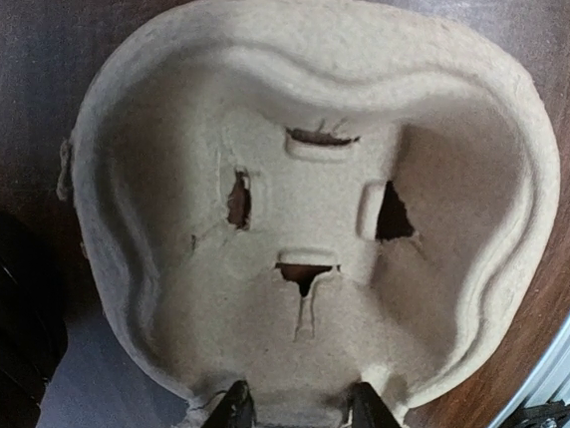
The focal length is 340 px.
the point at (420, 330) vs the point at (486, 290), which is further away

The point at (420, 330)

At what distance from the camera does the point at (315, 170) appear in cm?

9.9 cm

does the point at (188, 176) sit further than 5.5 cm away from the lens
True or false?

True

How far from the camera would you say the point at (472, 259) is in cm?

6.8 cm

